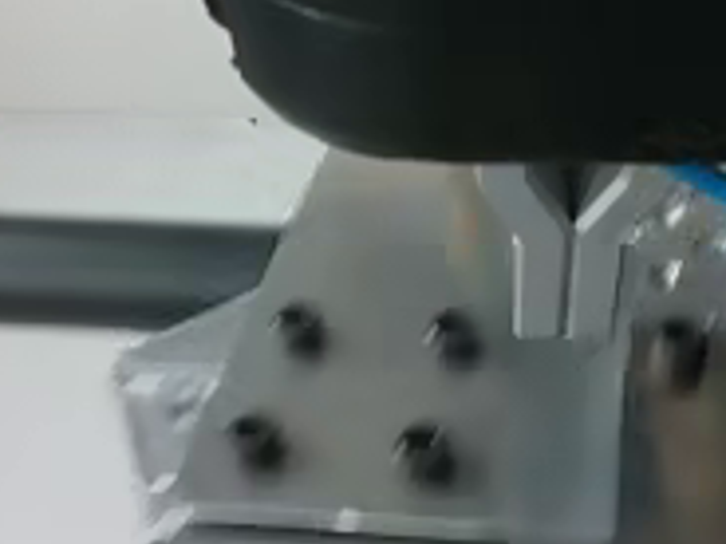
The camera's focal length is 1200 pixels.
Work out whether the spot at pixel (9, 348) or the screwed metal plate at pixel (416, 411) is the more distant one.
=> spot at pixel (9, 348)
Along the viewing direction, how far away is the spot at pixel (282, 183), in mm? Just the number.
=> 1518
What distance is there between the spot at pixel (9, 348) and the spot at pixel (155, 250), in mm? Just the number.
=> 1067
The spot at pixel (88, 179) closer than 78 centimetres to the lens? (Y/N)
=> N
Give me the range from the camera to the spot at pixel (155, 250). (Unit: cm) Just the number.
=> 31.4
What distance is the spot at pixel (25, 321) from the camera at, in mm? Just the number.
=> 324
